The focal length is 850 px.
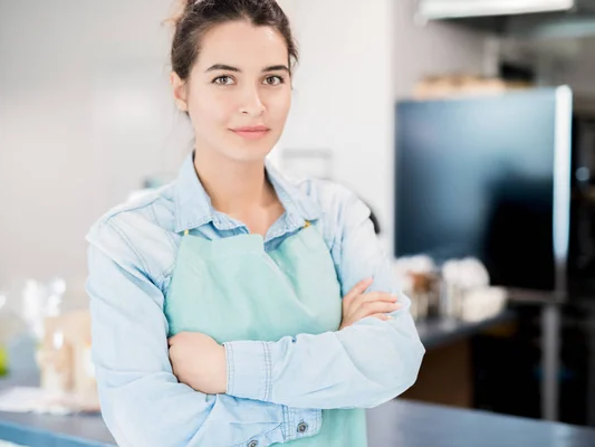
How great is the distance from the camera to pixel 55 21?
3406mm

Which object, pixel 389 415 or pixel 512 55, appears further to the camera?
pixel 512 55

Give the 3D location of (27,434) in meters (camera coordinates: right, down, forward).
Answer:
(-0.60, 0.47, 1.88)

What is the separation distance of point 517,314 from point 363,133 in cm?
117

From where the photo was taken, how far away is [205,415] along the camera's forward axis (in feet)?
4.18

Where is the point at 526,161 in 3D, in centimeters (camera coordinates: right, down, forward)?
(107, -29, 397)

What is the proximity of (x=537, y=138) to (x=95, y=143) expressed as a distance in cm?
200

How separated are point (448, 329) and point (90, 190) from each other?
157 centimetres

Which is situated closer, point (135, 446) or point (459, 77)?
point (135, 446)

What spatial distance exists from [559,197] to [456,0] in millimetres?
1010

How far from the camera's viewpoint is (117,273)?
1288 millimetres

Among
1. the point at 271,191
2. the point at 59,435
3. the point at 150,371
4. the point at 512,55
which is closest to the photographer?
the point at 150,371

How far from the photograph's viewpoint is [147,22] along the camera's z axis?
3667mm

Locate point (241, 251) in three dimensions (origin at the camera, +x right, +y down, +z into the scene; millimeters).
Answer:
(-90, 46, 1374)

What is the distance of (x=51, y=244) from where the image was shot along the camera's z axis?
3443 millimetres

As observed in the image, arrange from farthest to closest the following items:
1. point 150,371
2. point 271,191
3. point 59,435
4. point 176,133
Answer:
point 176,133
point 59,435
point 271,191
point 150,371

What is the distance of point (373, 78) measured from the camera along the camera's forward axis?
13.8 ft

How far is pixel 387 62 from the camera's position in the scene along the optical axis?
4134 millimetres

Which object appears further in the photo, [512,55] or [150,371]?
[512,55]

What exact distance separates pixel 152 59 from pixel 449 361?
1.91 m

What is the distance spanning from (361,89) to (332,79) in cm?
17

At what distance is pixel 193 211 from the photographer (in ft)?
4.54

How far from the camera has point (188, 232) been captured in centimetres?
138
